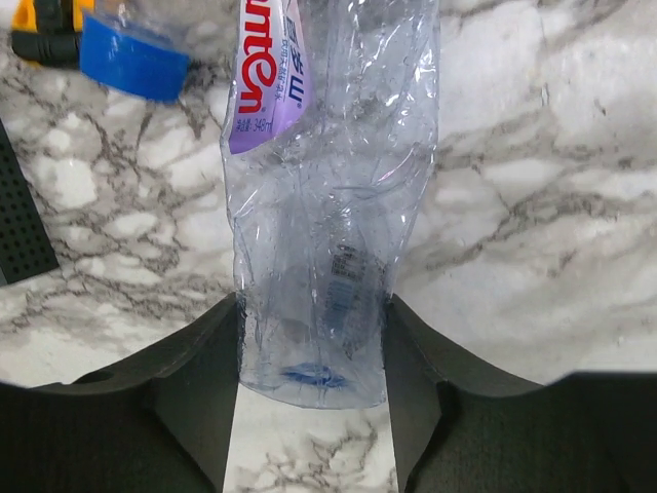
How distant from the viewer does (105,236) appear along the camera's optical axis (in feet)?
0.572

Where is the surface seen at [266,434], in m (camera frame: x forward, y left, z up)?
(0.186, 0.030, -0.085)

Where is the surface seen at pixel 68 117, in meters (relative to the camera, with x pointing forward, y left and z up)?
(0.163, 0.108, 0.055)

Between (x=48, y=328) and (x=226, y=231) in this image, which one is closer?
(x=226, y=231)

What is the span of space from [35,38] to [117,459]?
15.0 cm

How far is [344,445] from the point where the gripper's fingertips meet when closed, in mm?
75

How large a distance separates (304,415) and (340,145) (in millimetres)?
118

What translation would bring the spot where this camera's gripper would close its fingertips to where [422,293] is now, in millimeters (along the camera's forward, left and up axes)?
(5, -41, 3)

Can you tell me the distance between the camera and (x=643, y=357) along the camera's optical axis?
0.477 ft

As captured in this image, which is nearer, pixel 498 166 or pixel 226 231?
pixel 498 166

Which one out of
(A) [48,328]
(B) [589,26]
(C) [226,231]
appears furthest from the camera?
(A) [48,328]

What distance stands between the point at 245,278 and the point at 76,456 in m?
0.087

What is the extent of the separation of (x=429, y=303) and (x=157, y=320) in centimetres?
12.0

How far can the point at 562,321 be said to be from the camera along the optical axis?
5.81 inches

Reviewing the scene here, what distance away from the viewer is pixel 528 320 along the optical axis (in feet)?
0.491

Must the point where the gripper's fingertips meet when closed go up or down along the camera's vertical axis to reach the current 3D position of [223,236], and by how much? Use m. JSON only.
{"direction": "up", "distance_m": 0.025}

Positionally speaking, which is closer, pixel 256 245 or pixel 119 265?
pixel 256 245

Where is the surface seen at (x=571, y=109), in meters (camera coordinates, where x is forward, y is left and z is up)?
(0.130, -0.078, 0.046)

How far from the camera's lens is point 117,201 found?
16.9cm

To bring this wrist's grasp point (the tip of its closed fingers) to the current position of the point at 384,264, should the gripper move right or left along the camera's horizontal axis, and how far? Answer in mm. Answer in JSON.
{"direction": "right", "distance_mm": 25}

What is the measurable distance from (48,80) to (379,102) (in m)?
0.134

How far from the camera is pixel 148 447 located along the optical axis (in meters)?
0.069

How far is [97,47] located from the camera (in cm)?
12.3

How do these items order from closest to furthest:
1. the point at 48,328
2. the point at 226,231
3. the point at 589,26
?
the point at 589,26 → the point at 226,231 → the point at 48,328

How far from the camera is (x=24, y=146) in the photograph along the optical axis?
170 millimetres

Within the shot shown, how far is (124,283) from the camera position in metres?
0.179

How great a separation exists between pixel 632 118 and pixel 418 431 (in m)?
0.120
